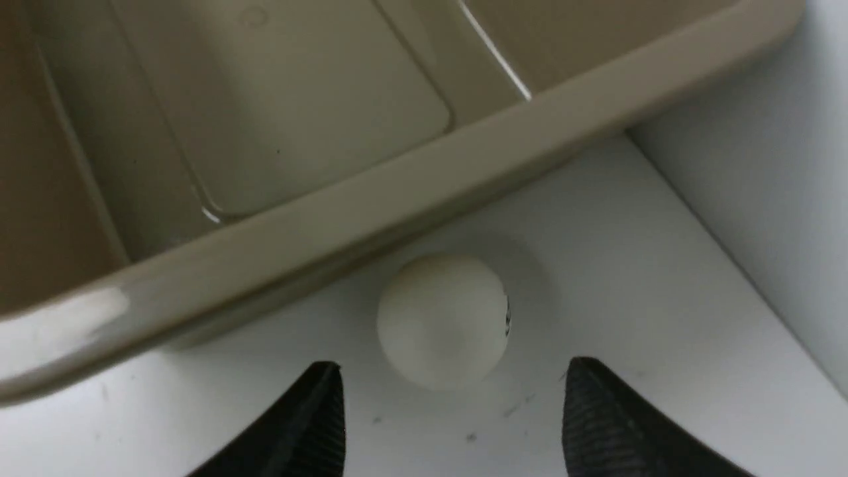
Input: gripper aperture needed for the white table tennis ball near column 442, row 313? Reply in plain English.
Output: To fit around the white table tennis ball near column 442, row 313, the fingers should spread 3.9 centimetres.
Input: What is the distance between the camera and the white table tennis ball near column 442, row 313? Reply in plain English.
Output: The distance between the lens and the white table tennis ball near column 442, row 313 is 17.1 centimetres.
